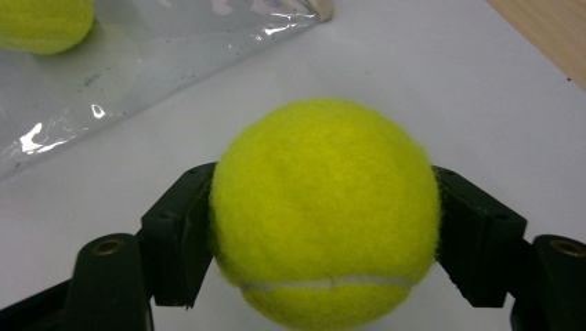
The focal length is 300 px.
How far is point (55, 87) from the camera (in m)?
0.188
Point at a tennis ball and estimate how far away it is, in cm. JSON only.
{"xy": [324, 196], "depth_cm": 6.8}
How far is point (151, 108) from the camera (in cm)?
18.5
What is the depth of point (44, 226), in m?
0.163
